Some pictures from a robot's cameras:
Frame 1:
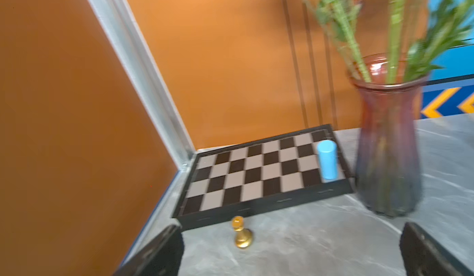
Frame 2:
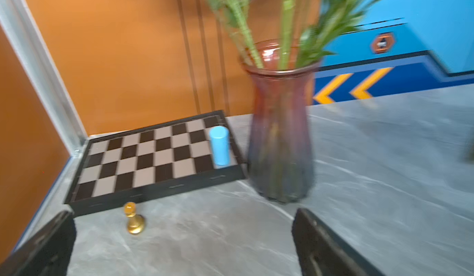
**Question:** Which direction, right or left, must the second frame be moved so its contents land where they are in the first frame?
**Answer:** right

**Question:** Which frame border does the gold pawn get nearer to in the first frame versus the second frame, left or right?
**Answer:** right

